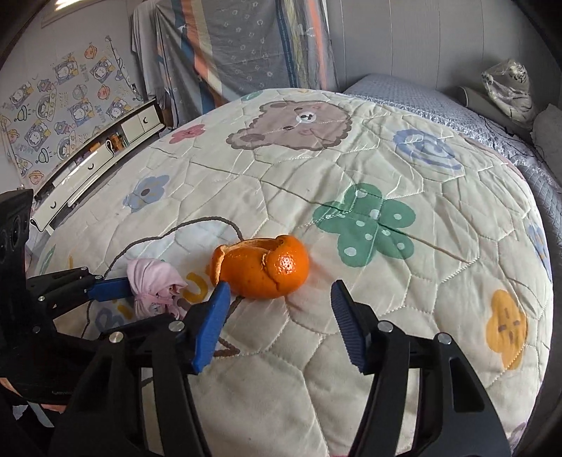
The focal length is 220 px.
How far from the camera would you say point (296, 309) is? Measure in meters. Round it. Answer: The camera is separated from point (296, 309) by 0.14m.
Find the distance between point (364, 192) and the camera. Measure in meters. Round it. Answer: Relative to the camera, point (364, 192) sits at a depth of 0.20m.
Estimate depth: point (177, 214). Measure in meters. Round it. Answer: Relative to the camera, point (177, 214) sits at a depth of 0.21m.
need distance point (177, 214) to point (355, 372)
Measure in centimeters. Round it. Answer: The distance separating point (177, 214) and point (355, 372) is roughly 22cm.
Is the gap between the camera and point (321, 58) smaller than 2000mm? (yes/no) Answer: Yes.
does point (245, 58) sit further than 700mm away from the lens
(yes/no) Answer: Yes.
